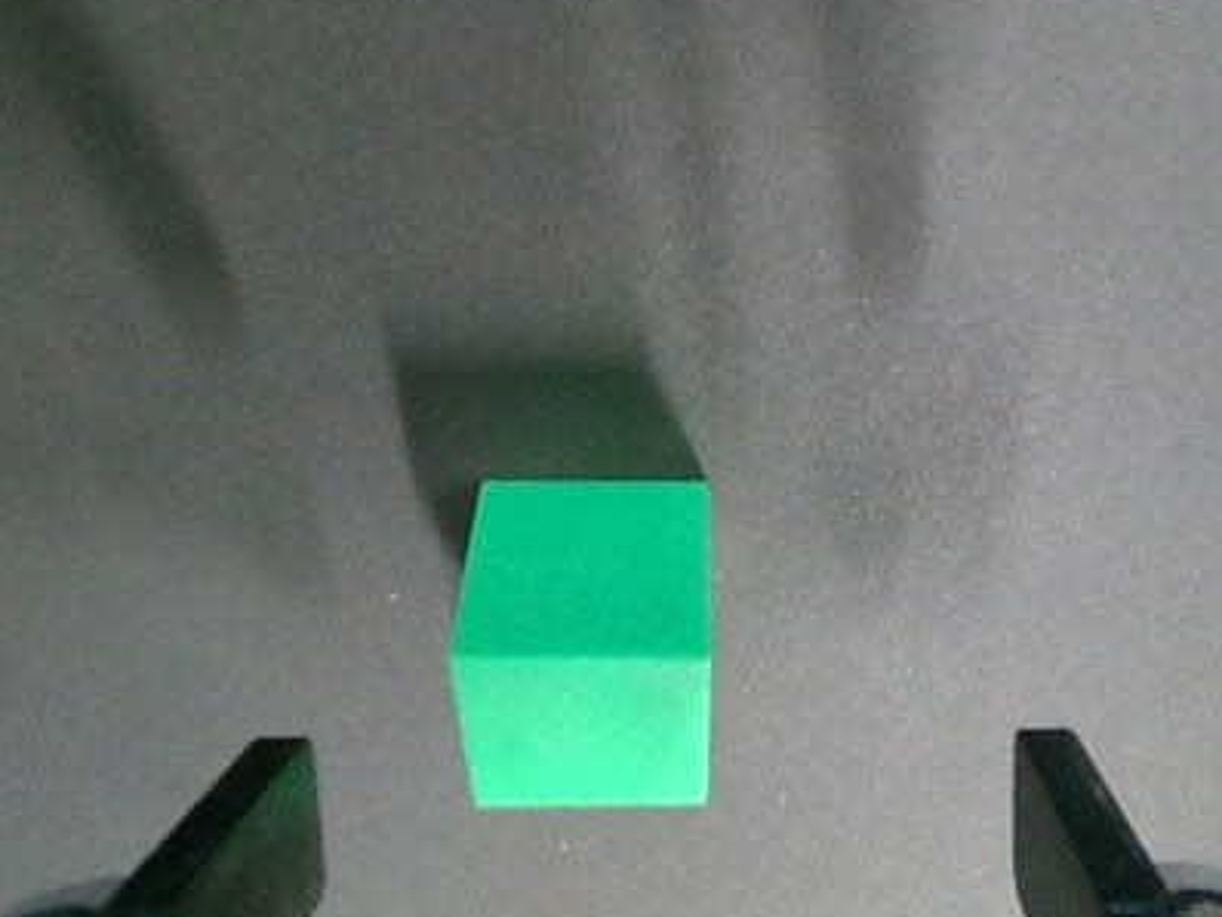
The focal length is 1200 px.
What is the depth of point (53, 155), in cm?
14.6
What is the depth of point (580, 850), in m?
0.244
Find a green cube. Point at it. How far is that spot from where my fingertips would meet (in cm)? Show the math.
Where the fingertips would meet: pixel (670, 811), depth: about 16.4 cm
Green cube: pixel (583, 656), depth: about 15.8 cm
Forward = object depth - fingertip depth = 15.8 - 16.4 = -0.6 cm
Right of the fingertips: about -1.1 cm
Down from the fingertips: about -2.3 cm
Total distance = sqrt(forward^2 + right^2 + down^2) = sqrt((-0.6)^2 + (-1.1)^2 + (-2.3)^2) = 2.6 cm
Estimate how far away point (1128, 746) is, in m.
0.229
